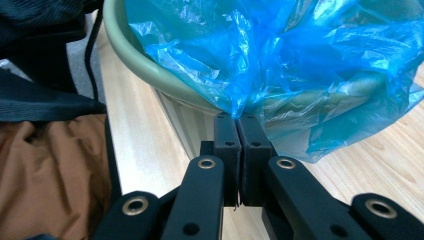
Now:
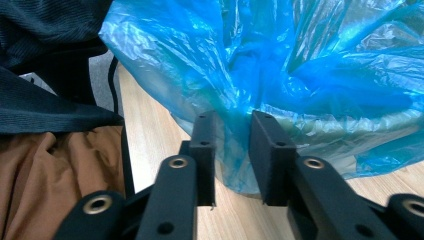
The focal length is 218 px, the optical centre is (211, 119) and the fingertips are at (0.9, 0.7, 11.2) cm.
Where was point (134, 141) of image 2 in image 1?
[117, 128]
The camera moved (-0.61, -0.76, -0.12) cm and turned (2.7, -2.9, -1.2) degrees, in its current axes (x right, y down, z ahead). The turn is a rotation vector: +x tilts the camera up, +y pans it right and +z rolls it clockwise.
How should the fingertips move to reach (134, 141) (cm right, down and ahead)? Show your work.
In image 1: (117, 128)
Lens distortion: small
With the camera's turn undone = (117, 128) rotated by (-2.7, 2.9, 1.2) degrees = (129, 136)
Parallax in x = 129 - 134 = -5 px, too small to triangulate
Depth by eye ≈ 33.2 cm
Right of the camera = (x - centre x) * depth / focal length = (134 - 211) * 33.2 / 218 = -11.7 cm
Down from the camera = (y - centre y) * depth / focal length = (141 - 119) * 33.2 / 218 = 3.4 cm
Offset = (right, down, depth) - fingertips = (-11.7, 3.4, 33.2) - (0.9, 0.7, 11.2) = (-12.6, 2.7, 22.0) cm
Between the fingers? no
